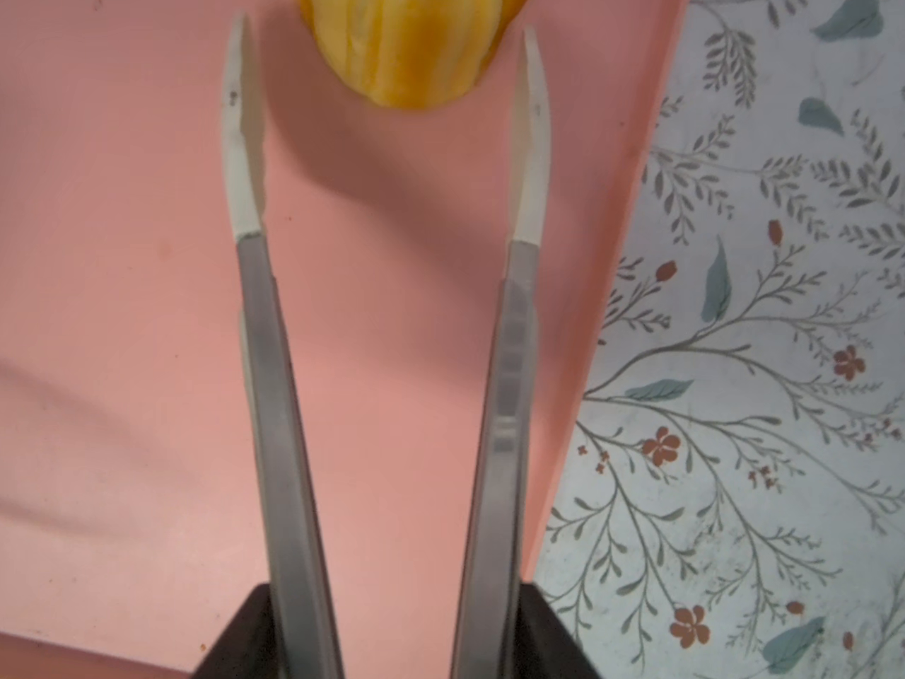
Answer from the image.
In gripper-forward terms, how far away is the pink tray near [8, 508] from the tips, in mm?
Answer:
70 mm
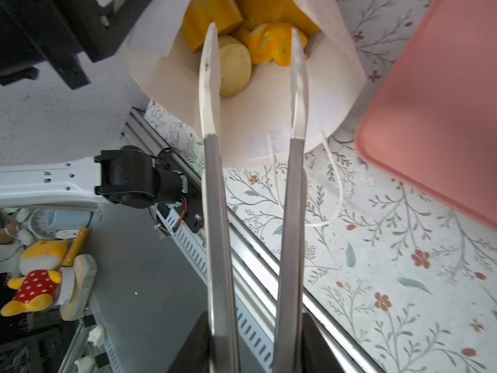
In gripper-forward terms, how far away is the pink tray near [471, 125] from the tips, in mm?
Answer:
176 mm
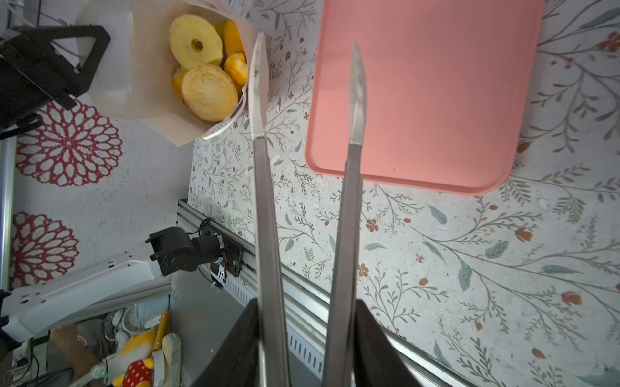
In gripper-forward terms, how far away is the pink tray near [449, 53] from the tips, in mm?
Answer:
229 mm
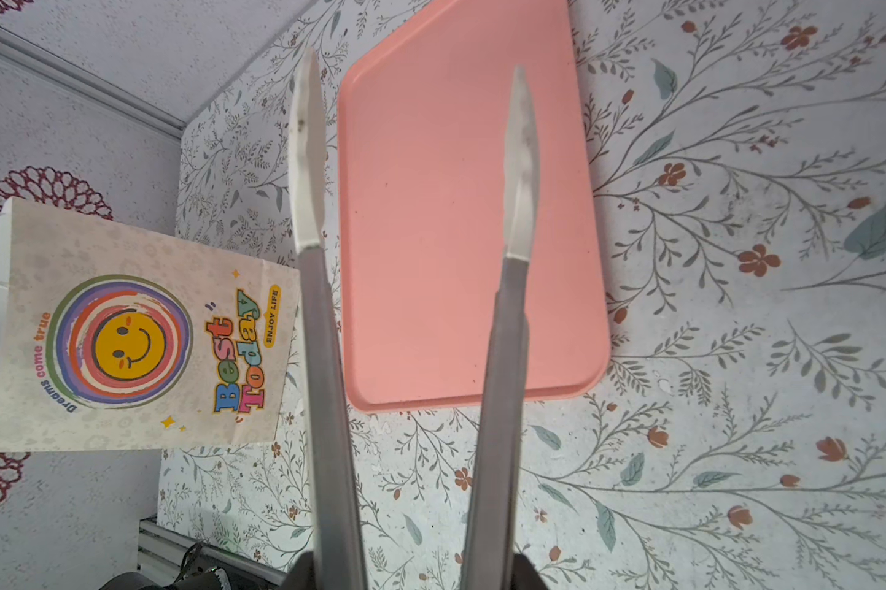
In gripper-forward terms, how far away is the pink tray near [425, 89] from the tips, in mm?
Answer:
424 mm
